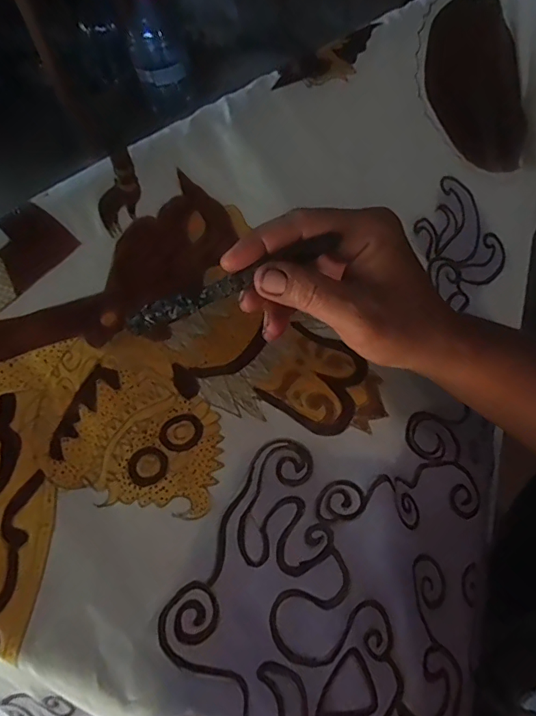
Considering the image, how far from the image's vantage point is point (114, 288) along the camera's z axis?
0.352 m

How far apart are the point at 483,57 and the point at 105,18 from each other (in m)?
2.006

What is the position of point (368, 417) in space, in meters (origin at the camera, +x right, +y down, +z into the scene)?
(0.075, 0.044, 0.352)

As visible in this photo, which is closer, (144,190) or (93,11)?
(144,190)

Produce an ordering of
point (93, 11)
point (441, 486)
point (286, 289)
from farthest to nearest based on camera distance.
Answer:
point (93, 11)
point (441, 486)
point (286, 289)

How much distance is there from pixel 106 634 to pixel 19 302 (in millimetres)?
226

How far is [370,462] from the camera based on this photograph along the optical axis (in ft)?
1.112

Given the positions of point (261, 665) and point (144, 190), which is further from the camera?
point (144, 190)

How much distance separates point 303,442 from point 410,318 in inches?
4.84

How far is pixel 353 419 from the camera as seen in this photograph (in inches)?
13.82

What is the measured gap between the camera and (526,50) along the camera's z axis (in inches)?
23.73

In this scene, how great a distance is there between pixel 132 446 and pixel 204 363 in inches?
3.06

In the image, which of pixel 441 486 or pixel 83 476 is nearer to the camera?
pixel 83 476

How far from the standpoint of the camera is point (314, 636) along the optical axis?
291mm

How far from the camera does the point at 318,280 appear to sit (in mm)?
262

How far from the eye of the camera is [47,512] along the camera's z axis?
0.976ft

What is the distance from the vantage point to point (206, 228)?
384 mm

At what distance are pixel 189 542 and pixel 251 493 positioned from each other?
0.051 m

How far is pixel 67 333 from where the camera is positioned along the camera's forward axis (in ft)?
1.092

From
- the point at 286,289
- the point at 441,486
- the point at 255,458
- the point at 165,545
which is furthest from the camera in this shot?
the point at 441,486

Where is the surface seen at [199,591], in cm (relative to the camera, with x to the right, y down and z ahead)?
(-4.2, 14.5, 29.2)

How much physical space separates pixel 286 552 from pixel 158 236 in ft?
0.833

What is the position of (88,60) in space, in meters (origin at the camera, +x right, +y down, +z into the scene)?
(-0.791, -1.309, 2.068)
